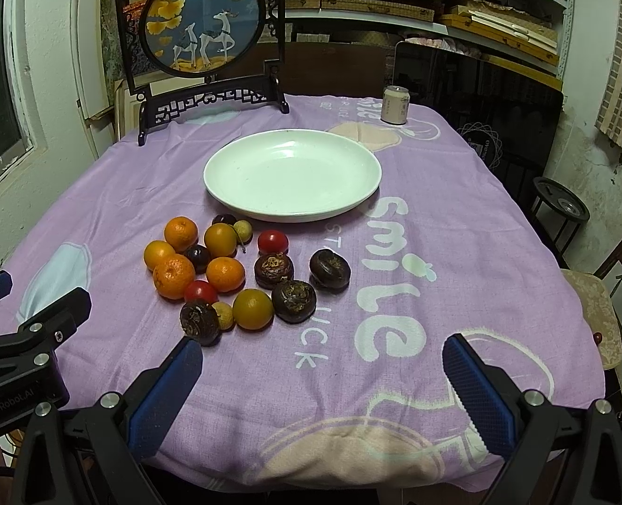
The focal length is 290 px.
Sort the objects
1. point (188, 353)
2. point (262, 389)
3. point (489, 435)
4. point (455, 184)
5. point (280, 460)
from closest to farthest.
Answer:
point (489, 435)
point (188, 353)
point (280, 460)
point (262, 389)
point (455, 184)

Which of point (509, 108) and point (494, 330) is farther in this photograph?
point (509, 108)

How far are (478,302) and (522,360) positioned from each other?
3.16 inches

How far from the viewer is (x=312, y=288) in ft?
0.87

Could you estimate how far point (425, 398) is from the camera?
19.5 cm

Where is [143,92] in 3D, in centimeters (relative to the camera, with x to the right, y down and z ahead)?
(-42.1, -39.7, 54.7)

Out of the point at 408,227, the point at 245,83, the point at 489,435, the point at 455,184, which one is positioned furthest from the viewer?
the point at 245,83

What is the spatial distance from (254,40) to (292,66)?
0.68 metres

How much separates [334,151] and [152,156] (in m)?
0.38

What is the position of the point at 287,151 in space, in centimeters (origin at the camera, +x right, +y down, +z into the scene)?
(-4.1, -17.5, 47.9)

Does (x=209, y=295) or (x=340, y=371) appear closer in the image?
(x=340, y=371)

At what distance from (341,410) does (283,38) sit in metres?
0.77

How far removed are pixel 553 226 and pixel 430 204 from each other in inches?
56.89

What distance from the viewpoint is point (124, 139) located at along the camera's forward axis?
60.9 centimetres

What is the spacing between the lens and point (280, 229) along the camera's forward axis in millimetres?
345

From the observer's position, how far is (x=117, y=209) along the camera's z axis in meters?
0.38

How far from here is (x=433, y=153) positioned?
0.51 metres

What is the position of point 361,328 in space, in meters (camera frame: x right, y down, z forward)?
(0.045, 0.068, 0.251)

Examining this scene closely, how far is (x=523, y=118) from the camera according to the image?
1.07 m

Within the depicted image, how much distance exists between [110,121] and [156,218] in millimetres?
1517

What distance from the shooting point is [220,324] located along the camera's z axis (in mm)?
238

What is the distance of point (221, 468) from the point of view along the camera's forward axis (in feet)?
0.53

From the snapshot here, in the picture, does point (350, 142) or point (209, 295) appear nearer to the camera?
point (209, 295)
